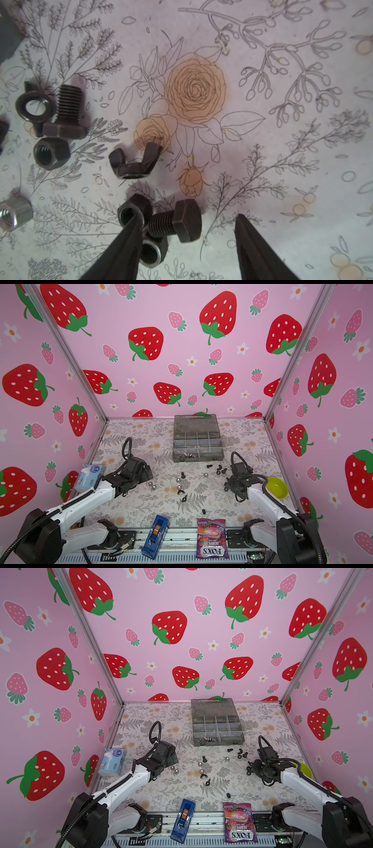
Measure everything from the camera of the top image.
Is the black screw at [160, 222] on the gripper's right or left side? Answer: left
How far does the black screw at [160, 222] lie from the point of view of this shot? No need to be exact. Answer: 10 centimeters
